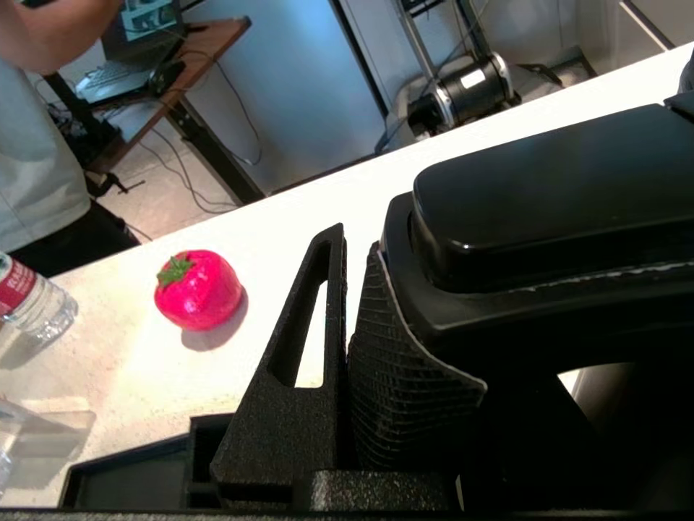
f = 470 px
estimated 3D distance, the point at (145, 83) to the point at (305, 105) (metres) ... 0.745
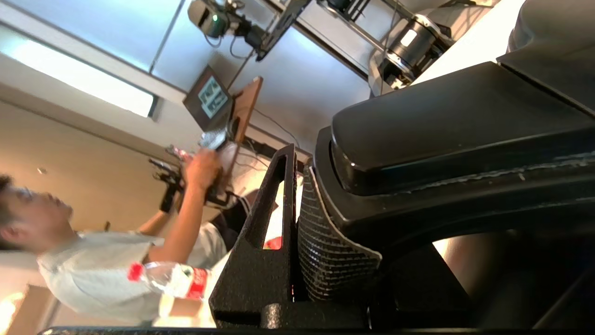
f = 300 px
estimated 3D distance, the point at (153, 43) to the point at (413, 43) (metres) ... 1.184
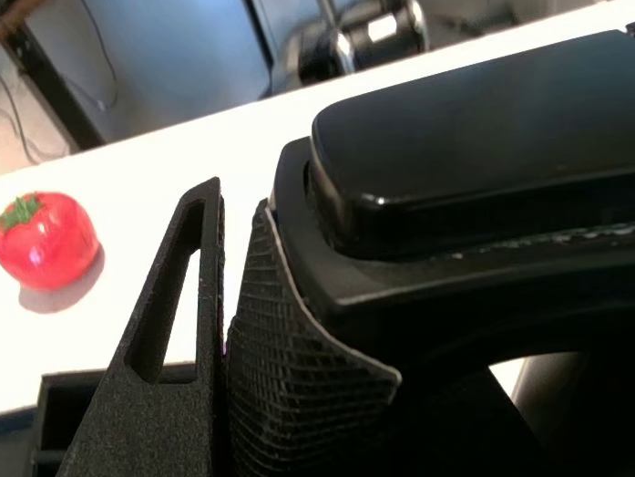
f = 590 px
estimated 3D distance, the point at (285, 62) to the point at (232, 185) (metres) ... 1.232
